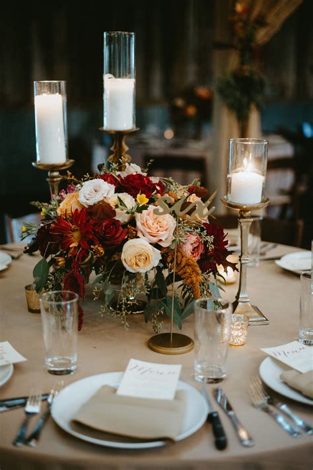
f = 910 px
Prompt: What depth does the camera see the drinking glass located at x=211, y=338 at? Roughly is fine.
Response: ~159 cm

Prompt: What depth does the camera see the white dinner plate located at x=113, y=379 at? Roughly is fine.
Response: ~159 cm

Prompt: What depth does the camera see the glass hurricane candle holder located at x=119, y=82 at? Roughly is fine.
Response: ~229 cm

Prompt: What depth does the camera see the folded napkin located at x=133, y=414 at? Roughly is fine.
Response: ~146 cm

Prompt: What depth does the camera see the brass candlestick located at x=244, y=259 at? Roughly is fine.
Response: ~190 cm

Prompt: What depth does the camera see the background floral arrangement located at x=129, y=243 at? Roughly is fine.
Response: ~176 cm

